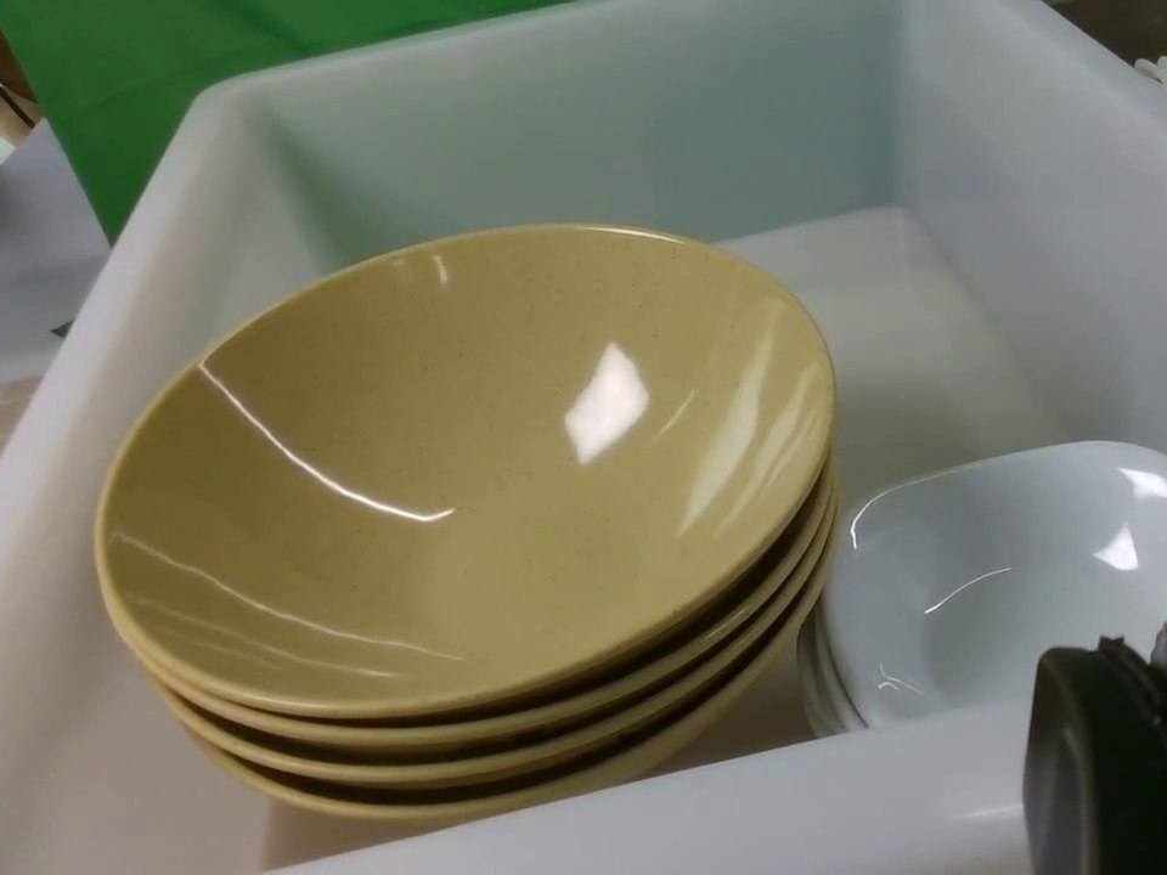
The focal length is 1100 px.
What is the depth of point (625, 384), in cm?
41.7
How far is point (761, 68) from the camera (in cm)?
59.6
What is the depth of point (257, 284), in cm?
51.2
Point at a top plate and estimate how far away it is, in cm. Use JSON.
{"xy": [469, 469], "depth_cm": 42.1}
